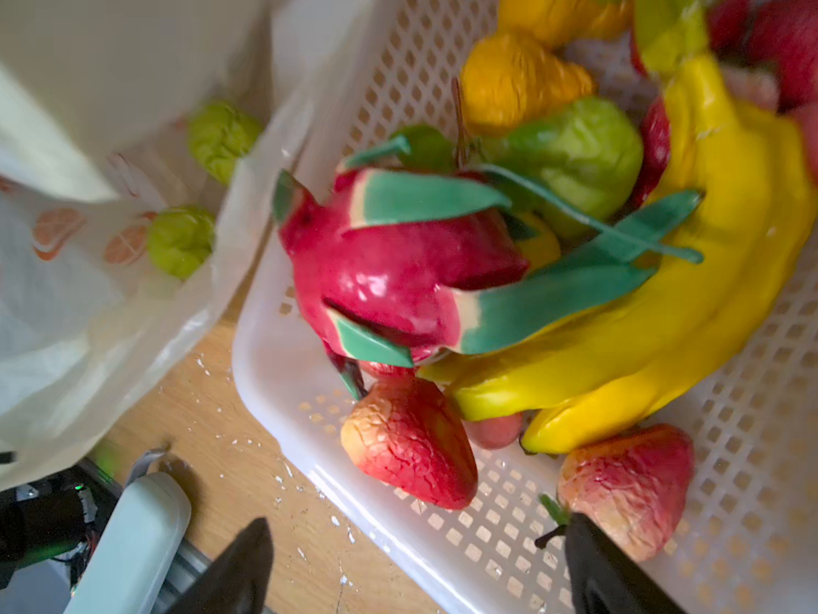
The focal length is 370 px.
A puck slides from the white basket near x=804, y=519 horizontally toward the left border of the image. Will it go over the image's central vertical line?
(a) yes (b) no
(a)
The white basket near x=804, y=519 would vanish from the frame earliest under a pan in which direction, right or left?
(a) right (b) left
(b)
